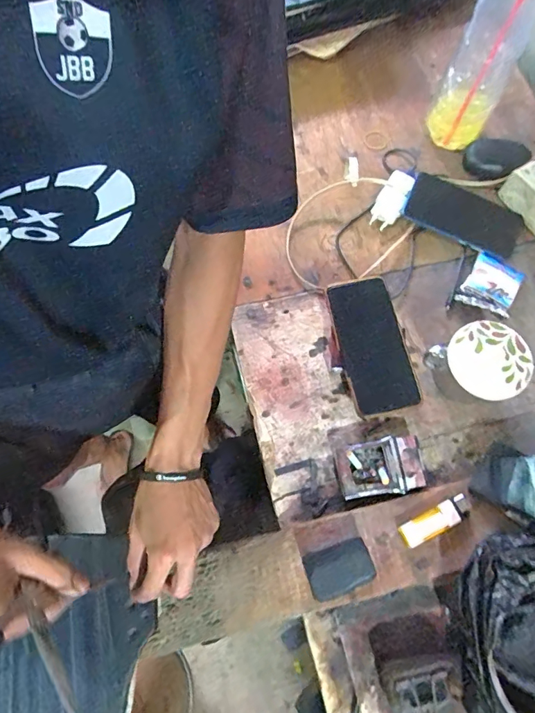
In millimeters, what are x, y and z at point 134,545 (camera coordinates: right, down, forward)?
(-134, 190, 445)

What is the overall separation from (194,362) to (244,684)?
112.4cm

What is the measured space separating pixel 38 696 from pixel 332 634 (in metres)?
0.299

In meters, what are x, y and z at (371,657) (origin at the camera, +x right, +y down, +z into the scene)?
(0.108, 0.313, 0.459)

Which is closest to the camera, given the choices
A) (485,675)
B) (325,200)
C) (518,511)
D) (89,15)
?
(89,15)

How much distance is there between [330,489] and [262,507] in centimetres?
14.8

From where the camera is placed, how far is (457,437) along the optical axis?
0.528m

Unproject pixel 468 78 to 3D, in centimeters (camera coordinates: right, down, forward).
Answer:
(27.3, -37.7, 60.0)

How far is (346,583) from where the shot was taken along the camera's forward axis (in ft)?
1.458

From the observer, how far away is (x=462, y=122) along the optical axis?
2.078ft

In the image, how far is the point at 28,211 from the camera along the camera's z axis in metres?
0.260

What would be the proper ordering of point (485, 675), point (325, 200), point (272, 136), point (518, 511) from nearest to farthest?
point (272, 136) < point (485, 675) < point (518, 511) < point (325, 200)

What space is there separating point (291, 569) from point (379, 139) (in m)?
0.619

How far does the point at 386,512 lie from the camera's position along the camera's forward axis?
491mm

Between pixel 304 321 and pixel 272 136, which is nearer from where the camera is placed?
pixel 272 136

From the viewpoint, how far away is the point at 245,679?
116.0 centimetres

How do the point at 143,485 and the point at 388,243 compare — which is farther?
the point at 388,243

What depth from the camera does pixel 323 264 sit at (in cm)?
61.0

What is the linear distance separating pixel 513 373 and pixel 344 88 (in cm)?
52.5

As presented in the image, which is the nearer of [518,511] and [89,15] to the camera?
[89,15]

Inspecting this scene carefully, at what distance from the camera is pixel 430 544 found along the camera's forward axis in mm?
488

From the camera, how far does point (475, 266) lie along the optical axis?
0.582 metres

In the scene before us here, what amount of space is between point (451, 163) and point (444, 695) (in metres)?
0.661
